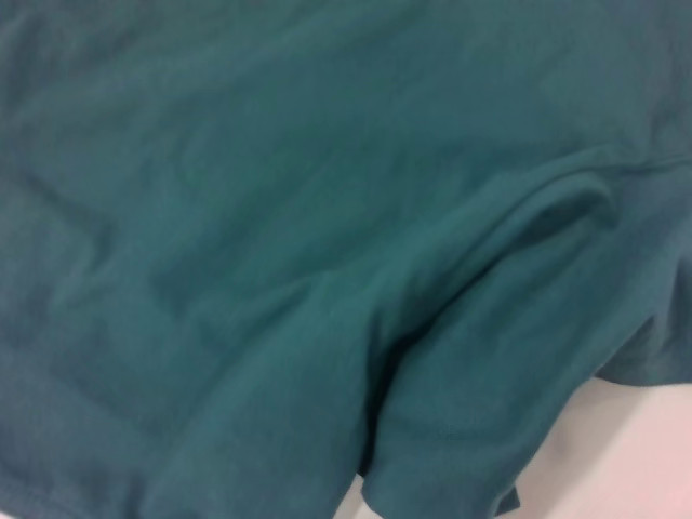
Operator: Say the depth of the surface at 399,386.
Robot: That's 21.0 centimeters.
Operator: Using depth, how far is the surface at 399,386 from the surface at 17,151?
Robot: My estimate is 15.3 centimeters.
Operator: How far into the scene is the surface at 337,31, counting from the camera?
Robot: I'd estimate 25.1 centimeters.
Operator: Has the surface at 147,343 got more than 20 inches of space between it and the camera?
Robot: no
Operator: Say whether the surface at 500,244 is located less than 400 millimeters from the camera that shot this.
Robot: yes
